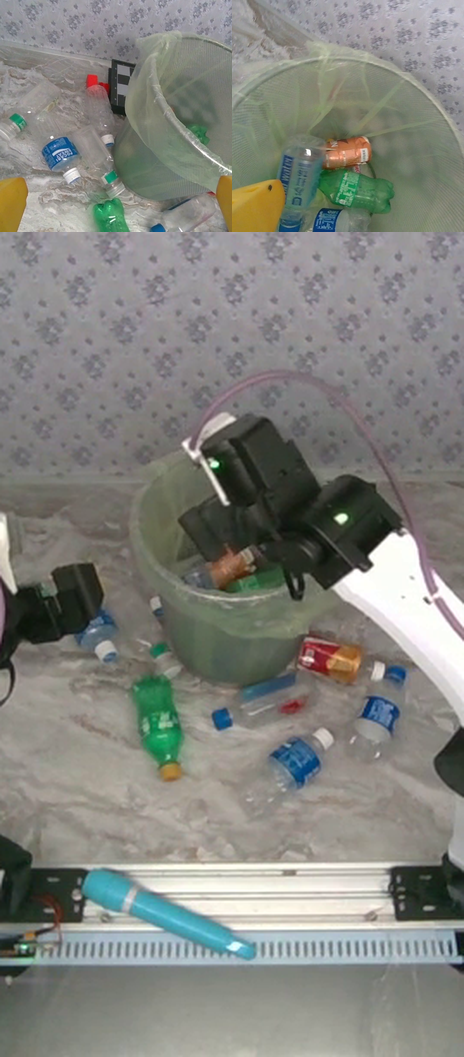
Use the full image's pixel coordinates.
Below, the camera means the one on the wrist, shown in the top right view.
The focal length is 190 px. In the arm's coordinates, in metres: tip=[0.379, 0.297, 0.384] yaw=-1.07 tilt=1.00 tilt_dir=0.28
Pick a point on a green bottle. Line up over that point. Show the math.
Green bottle: at (358, 191)
Going straight down, the gripper lands at: (325, 214)
Offset right in the image ≈ 0.047 m
Offset up in the image ≈ 0.034 m
Image right, in the arm's axes = (cos(yaw), sin(yaw)) = (cos(-1.07), sin(-1.07)) = (0.480, -0.877)
Image up, in the arm's axes = (-sin(yaw), cos(yaw)) = (0.877, 0.480)
Move = offset right · image right + offset up · image up = 0.047 · (0.480, -0.877) + 0.034 · (0.877, 0.480) = (0.052, -0.025) m
Target = tip + move = (0.379, 0.297) + (0.052, -0.025) = (0.431, 0.272) m
Length of the move = √(0.052² + (-0.025)²) = 0.058 m
Lined up to begin with (within 0.02 m)? 0.058 ≥ 0.02, so no
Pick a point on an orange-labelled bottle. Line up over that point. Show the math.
Orange-labelled bottle: at (346, 152)
Going straight down, the gripper lands at: (325, 214)
Offset right in the image ≈ 0.024 m
Offset up in the image ≈ 0.102 m
Image right, in the arm's axes = (cos(yaw), sin(yaw)) = (cos(-1.07), sin(-1.07)) = (0.480, -0.877)
Image up, in the arm's axes = (-sin(yaw), cos(yaw)) = (0.877, 0.480)
Move = offset right · image right + offset up · image up = 0.024 · (0.480, -0.877) + 0.102 · (0.877, 0.480) = (0.101, 0.028) m
Target = tip + move = (0.379, 0.297) + (0.101, 0.028) = (0.480, 0.325) m
Length of the move = √(0.101² + 0.028²) = 0.105 m
Lined up to begin with (within 0.02 m)? 0.105 ≥ 0.02, so no
